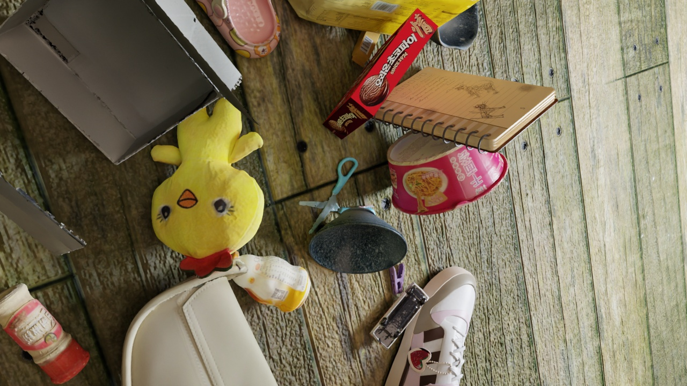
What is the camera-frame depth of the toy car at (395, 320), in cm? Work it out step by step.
Edge pixels: (421, 288), (377, 341)
Physical size across the line of sight ~ 11.0 cm
Size in the image = sqrt((421 - 377)**2 + (341 - 288)**2) = 69 px
Focal length ~ 490 px
Depth = focal length * physical size / size in the image = 490 * 11.0 / 69 = 78.1 cm
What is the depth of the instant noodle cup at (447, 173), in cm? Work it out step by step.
Edge pixels: (388, 167), (508, 167)
Physical size across the line of sight ~ 17.4 cm
Size in the image = 508 - 388 = 120 px
Depth = focal length * physical size / size in the image = 490 * 17.4 / 120 = 71.0 cm
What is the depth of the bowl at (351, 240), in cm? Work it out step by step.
Edge pixels: (309, 244), (407, 244)
Physical size across the line of sight ~ 13.9 cm
Size in the image = 407 - 309 = 98 px
Depth = focal length * physical size / size in the image = 490 * 13.9 / 98 = 69.5 cm
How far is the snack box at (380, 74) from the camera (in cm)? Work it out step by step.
Edge pixels: (426, 15), (336, 135)
Physical size across the line of sight ~ 20.2 cm
Size in the image = sqrt((426 - 336)**2 + (135 - 15)**2) = 150 px
Depth = focal length * physical size / size in the image = 490 * 20.2 / 150 = 66.0 cm
